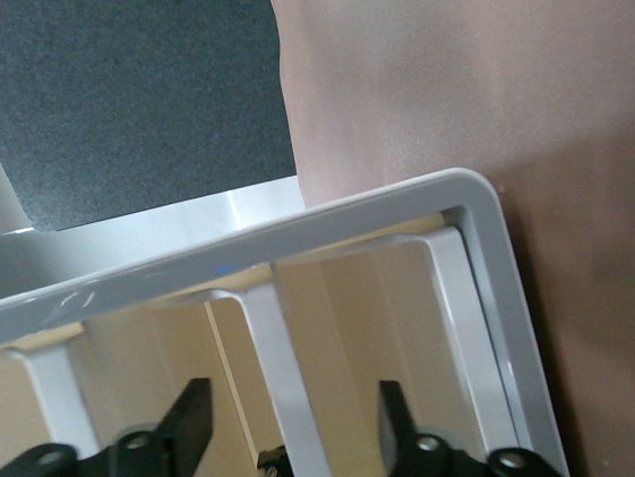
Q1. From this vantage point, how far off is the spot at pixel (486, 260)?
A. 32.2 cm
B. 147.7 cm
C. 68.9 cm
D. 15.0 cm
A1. D

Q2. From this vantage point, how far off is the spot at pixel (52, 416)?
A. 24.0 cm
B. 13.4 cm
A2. B

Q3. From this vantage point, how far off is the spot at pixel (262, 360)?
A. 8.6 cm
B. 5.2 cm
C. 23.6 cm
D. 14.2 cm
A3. D

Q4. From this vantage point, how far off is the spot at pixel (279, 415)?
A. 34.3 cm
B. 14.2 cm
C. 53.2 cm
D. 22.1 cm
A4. B

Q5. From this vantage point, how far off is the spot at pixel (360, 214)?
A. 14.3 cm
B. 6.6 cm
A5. A

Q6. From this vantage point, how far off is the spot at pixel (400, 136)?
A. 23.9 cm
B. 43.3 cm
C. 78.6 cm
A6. A

